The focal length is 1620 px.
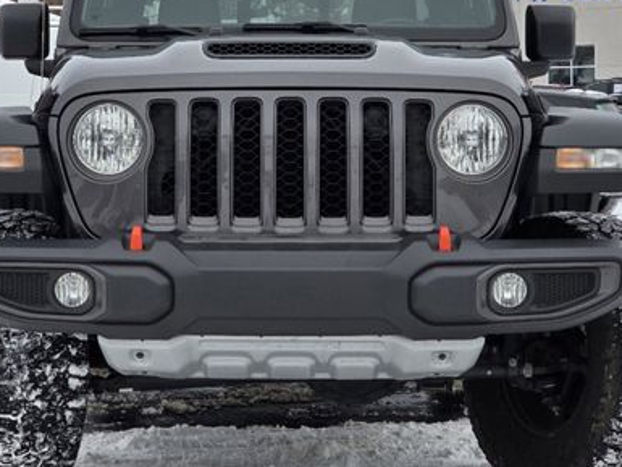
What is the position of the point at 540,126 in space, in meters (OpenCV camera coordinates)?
(0.71, -0.33, 5.02)

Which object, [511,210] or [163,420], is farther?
[163,420]

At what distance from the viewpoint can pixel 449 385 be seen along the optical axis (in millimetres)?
5835

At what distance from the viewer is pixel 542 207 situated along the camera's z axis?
535cm

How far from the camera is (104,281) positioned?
4626mm

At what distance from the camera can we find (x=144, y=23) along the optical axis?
607 centimetres

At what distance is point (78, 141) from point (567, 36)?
2.29 m

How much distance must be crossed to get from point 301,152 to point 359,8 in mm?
1550

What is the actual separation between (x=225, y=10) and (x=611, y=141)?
1732 millimetres

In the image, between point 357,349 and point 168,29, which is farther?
point 168,29

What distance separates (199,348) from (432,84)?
3.40 ft

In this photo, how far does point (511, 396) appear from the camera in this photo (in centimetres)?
573

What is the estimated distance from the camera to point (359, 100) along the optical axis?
186 inches

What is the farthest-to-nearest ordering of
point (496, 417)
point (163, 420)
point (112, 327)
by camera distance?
1. point (163, 420)
2. point (496, 417)
3. point (112, 327)

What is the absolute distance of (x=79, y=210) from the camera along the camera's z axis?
4905 millimetres

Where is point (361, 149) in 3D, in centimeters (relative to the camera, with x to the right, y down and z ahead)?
(15, -25, 472)

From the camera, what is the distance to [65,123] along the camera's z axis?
4891mm

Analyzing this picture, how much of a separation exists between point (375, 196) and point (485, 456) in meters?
1.61

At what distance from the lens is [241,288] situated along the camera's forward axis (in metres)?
4.59

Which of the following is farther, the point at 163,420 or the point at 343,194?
the point at 163,420

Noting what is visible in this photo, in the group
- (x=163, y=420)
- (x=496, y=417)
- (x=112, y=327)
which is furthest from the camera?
(x=163, y=420)

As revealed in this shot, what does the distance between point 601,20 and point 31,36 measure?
52.9 metres

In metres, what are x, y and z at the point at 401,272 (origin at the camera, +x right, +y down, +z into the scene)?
(0.26, 0.11, 4.61)
